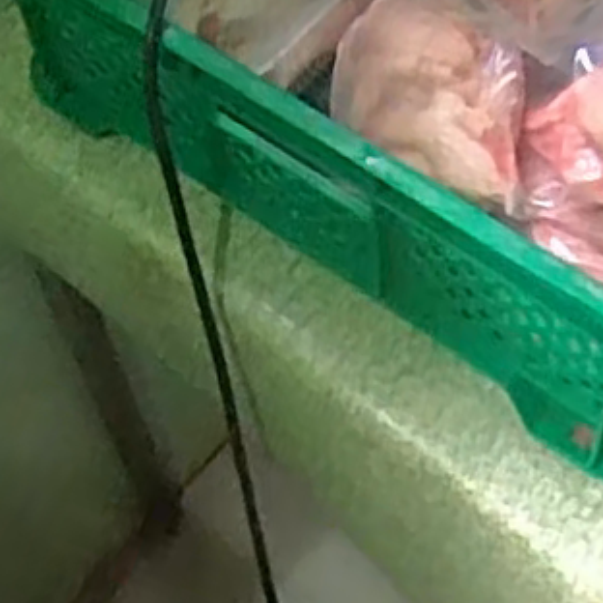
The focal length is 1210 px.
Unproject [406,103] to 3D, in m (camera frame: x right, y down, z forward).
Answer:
(0.054, -0.103, 0.622)

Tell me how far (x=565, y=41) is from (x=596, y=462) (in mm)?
235

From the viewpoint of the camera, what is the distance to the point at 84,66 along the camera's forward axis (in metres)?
0.727

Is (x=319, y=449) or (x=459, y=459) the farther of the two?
(x=319, y=449)

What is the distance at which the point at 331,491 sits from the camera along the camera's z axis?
0.770 metres

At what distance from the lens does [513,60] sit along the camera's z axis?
1.995 ft

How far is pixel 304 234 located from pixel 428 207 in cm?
14.8

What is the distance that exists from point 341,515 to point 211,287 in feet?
0.551

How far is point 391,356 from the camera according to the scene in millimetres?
693

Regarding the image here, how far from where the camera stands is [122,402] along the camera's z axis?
1.317m

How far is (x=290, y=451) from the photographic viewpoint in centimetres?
77.3

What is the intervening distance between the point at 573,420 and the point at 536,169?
13.3 centimetres

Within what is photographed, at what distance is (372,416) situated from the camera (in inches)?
26.94

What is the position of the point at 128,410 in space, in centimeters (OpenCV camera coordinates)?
(-17.9, 11.2, 132.2)

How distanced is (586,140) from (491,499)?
0.642 feet

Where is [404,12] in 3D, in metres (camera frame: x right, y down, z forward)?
(0.055, -0.157, 0.644)

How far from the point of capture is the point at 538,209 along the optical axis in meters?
0.591

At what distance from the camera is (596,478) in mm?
639

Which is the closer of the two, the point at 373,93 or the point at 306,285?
the point at 373,93

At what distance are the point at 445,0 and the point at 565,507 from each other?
0.912ft

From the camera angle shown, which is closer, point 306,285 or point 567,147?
point 567,147
